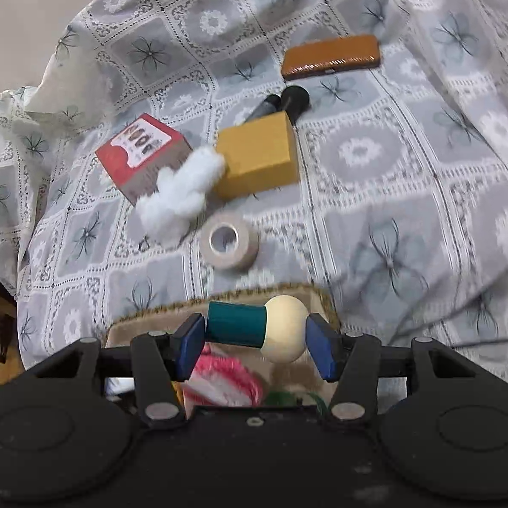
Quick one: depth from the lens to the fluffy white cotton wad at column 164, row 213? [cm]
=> Roughly 30.0 centimetres.
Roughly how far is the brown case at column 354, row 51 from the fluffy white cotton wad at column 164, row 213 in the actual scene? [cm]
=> Roughly 34.0 centimetres.
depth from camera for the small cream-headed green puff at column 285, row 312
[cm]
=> Roughly 14.4 centimetres.
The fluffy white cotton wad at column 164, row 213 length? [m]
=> Roughly 0.108 metres.
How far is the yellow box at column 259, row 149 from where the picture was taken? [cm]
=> Roughly 30.4 centimetres.
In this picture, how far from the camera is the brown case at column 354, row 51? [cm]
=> Roughly 37.5 centimetres.
